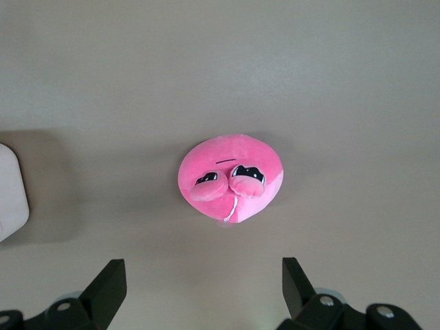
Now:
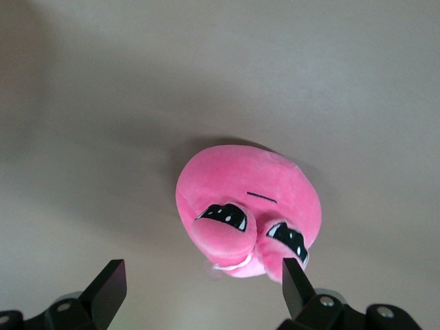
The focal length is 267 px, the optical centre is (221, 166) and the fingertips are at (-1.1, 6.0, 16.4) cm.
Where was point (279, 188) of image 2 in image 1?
[234, 151]
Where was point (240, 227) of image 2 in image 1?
[214, 178]
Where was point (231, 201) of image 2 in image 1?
[207, 172]
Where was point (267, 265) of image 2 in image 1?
[239, 191]
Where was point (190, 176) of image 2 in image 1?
[181, 174]
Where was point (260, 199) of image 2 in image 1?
[225, 162]
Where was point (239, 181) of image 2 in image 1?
[208, 159]
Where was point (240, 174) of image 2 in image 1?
[207, 155]
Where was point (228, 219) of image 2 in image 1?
[207, 179]
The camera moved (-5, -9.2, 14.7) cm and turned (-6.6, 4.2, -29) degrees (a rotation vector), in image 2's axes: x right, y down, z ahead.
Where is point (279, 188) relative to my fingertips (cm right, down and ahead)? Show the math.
In image 1: (234, 151)
Lens distortion: small
Without the rotation = (234, 151) rotated by (6.6, -4.2, 29) degrees = (229, 125)
Shift in y = 125 - 188 = -63 px
Pixels from centre = 125 - 166 = -41 px
Depth = (focal length × move down - pixels from centre × move ahead) / shift = (267 × (-9.2) - (-41) × 14.7) / (-63) = (-2456.4 - (-602.7)) / (-63) = -1853.7 / (-63) = 29.4 cm
Right of the camera = (x - centre x) × depth / focal length = (279 - 221) × 29.4 / 267 = 6.4 cm
Down from the camera = (y - centre y) × depth / focal length = (188 - 166) × 29.4 / 267 = 2.4 cm
Offset = (right, down, depth) - fingertips = (6.4, 2.4, 29.4) - (-1.1, 6.0, 16.4) = (7.5, -3.6, 13.0) cm
Would the fingertips close on that exact spot? no
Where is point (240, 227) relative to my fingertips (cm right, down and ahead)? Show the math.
In image 1: (214, 178)
Lens distortion: small
Without the rotation = (214, 178) rotated by (6.6, -4.2, 29) degrees = (198, 139)
Shift in y = 139 - 227 = -88 px
Pixels from centre = 139 - 166 = -27 px
Depth = (focal length × move down - pixels from centre × move ahead) / shift = (267 × (-9.2) - (-27) × 14.7) / (-88) = (-2456.4 - (-396.9)) / (-88) = -2059.5 / (-88) = 23.4 cm
Right of the camera = (x - centre x) × depth / focal length = (240 - 221) × 23.4 / 267 = 1.7 cm
Down from the camera = (y - centre y) × depth / focal length = (227 - 166) × 23.4 / 267 = 5.3 cm
Offset = (right, down, depth) - fingertips = (1.7, 5.3, 23.4) - (-1.1, 6.0, 16.4) = (2.8, -0.7, 7.0) cm
Would the fingertips close on that exact spot? no
